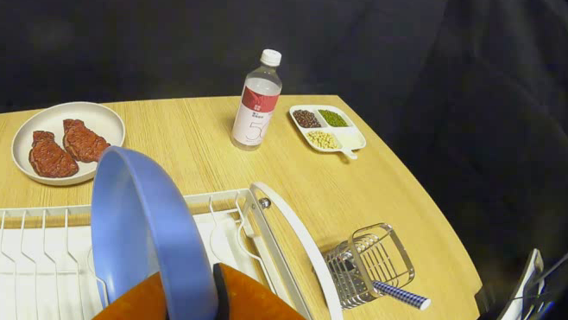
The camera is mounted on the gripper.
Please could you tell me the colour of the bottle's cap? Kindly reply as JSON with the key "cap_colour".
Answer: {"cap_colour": "white"}
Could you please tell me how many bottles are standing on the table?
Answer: There is one bottle on the table.
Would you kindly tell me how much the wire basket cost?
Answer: Sorry, I can't tell its price.
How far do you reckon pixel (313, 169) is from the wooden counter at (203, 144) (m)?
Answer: approx. 0.201m
